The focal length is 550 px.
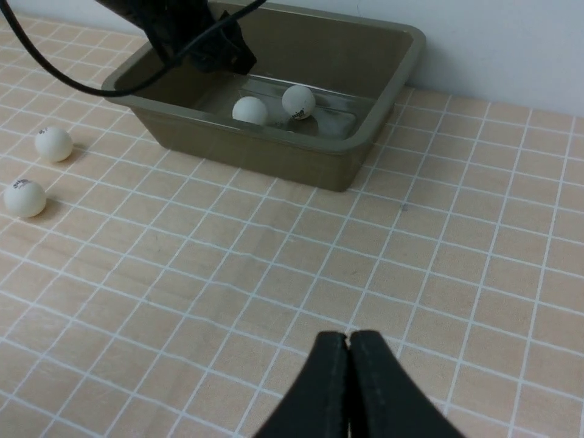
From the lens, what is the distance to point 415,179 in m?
0.58

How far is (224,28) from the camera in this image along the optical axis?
49.5 cm

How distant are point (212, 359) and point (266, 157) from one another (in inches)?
8.54

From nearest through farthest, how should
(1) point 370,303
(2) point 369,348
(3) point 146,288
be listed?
(2) point 369,348
(1) point 370,303
(3) point 146,288

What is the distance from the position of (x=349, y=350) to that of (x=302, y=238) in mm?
446

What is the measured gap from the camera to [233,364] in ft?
1.52

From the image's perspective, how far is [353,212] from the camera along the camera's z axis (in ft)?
1.85

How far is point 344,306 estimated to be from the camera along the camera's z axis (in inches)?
19.24

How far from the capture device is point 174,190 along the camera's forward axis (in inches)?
24.31

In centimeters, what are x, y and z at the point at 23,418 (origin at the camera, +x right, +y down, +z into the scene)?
(-21.4, 16.0, 45.7)

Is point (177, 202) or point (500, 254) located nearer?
point (500, 254)

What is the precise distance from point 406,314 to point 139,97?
0.35 m

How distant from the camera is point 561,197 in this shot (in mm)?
545

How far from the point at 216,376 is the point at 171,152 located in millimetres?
301

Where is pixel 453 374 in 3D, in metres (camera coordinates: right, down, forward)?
(0.129, 0.124, 0.432)

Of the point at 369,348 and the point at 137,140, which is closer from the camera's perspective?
the point at 369,348

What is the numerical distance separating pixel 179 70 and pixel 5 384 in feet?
1.31

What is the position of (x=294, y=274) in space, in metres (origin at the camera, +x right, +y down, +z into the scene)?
(0.002, 0.053, 0.519)

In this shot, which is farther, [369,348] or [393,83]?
[393,83]

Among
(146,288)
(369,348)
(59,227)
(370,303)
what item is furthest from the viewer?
(59,227)

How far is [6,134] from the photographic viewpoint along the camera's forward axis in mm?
724

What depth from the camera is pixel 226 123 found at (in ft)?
1.79

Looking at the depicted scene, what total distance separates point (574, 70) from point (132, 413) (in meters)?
0.56
